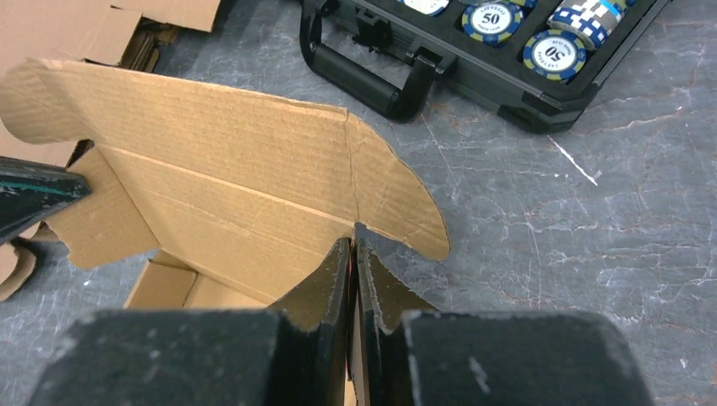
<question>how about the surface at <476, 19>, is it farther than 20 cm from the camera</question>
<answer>Yep</answer>
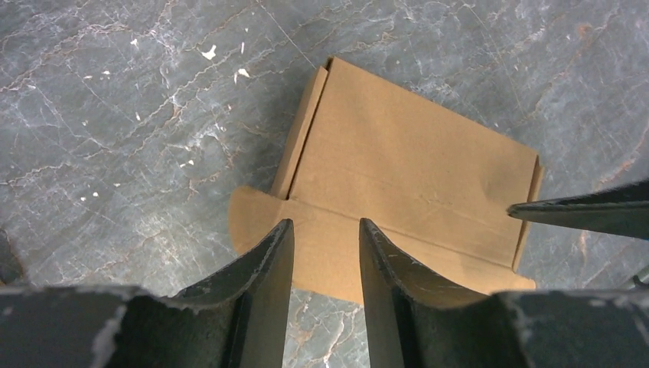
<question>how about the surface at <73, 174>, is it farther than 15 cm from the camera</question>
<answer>Yep</answer>
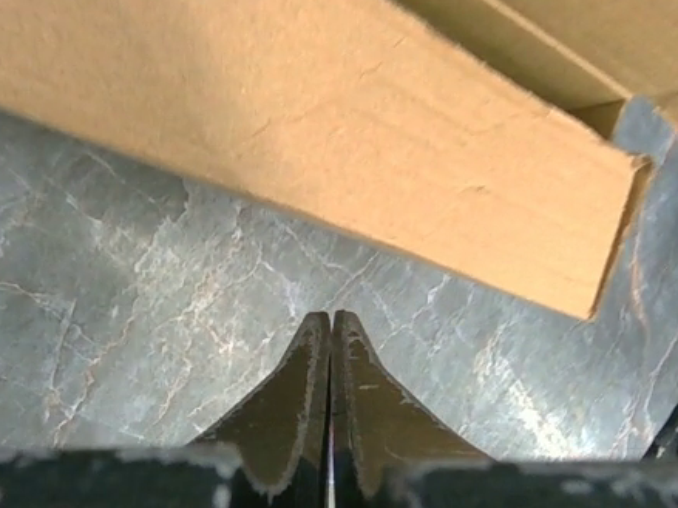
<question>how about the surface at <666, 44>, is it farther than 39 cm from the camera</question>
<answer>Nope</answer>
